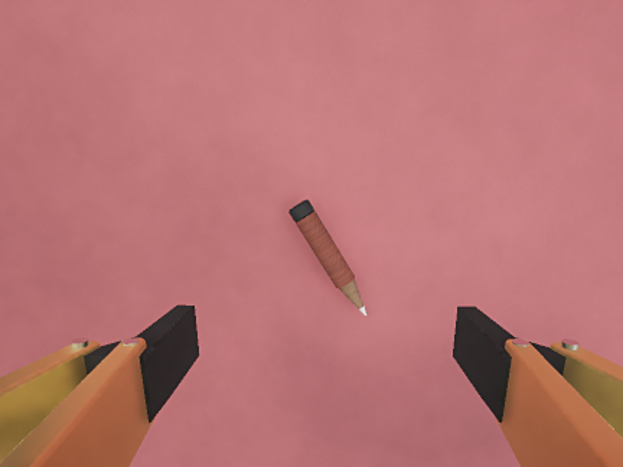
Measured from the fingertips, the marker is 8.5 cm away.
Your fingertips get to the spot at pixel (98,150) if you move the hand 13.7 cm to the left, 7.6 cm up and 9.6 cm forward.
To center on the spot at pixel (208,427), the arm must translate left.
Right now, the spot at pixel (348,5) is 18.2 cm from the gripper tips.
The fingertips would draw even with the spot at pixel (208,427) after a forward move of 9.7 cm.
